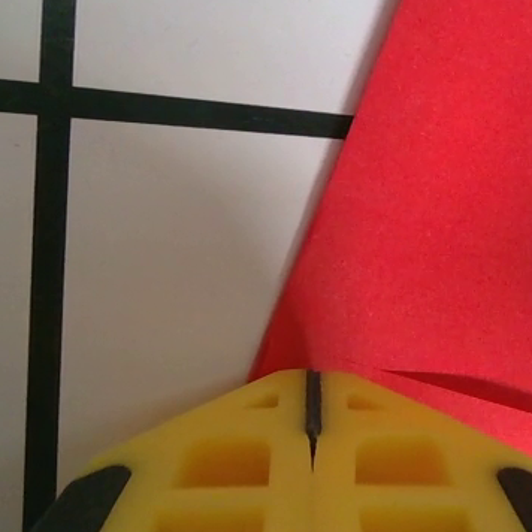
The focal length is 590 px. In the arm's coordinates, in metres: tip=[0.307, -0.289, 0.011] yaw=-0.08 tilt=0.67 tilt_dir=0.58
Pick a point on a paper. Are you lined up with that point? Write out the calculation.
Paper: at (502, 198)
Going straight down, the gripper lands at: (303, 393)
Gap right in the picture ≈ 0.044 m
Gap up in the picture ≈ 0.031 m
Picture right, in the arm's axes = (cos(yaw), sin(yaw)) = (cos(-0.08), sin(-0.08)) = (0.997, -0.080)
Picture up, in the arm's axes = (-sin(yaw), cos(yaw)) = (0.080, 0.997)
Move = gap right · picture right + gap up · picture up = 0.044 · (0.997, -0.080) + 0.031 · (0.080, 0.997) = (0.046, 0.027) m
New position = tip + move = (0.307, -0.289) + (0.046, 0.027) = (0.353, -0.262) m
Length of the move = √(0.046² + 0.027²) = 0.053 m
Lined up (within 0.02 m)? 0.053 ≥ 0.02, so no
